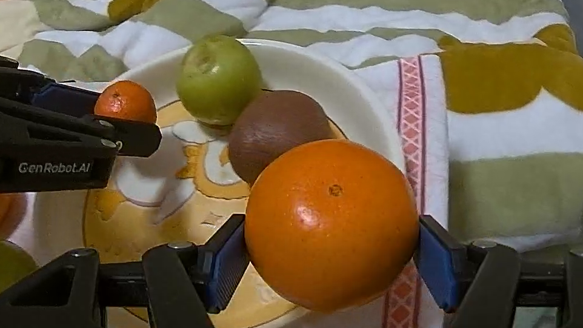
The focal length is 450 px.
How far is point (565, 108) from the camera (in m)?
0.383
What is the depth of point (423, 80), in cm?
31.1
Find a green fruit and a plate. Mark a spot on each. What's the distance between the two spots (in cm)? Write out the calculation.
Green fruit: at (219, 77), depth ≈ 24.7 cm
Plate: at (199, 193), depth ≈ 24.5 cm
Difference across the image ≈ 6.6 cm
Depth difference = 24.7 − 24.5 = 0.2 cm
Total distance = √(difference across the image² + depth difference²) = √(6.6² + 0.2²) = 6.6 cm
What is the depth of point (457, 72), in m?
0.457
